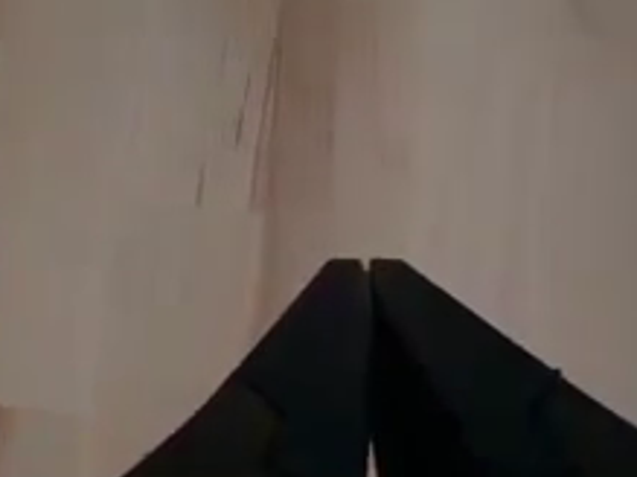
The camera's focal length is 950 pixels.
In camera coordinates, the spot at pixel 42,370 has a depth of 0.283 meters.
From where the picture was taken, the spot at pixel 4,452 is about 0.278 meters away.
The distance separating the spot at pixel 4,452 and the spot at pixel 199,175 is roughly 0.099 meters.
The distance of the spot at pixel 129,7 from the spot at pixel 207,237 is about 0.082 meters.
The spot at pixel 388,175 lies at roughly 0.296 meters from the camera.
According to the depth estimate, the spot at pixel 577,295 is 0.291 meters from the camera.
